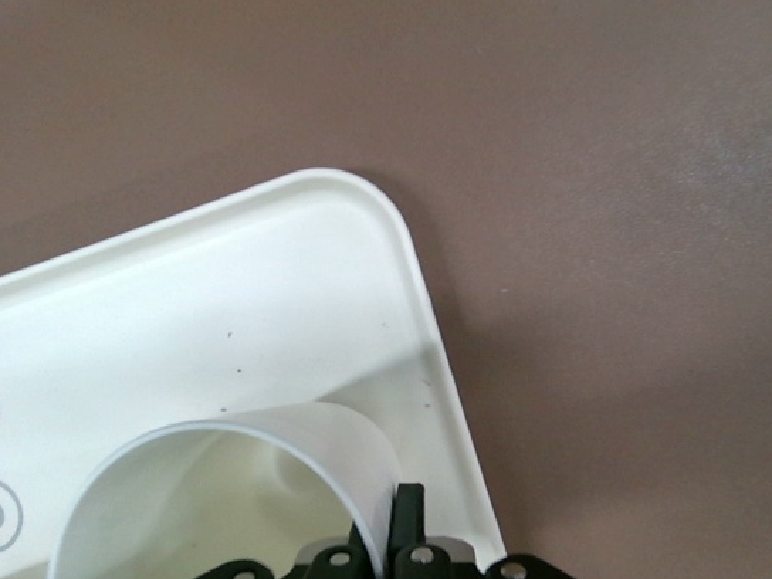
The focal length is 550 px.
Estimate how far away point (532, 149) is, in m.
0.192
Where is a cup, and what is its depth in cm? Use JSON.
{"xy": [260, 484], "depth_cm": 19.6}
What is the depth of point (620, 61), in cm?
18.7
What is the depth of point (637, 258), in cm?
19.1
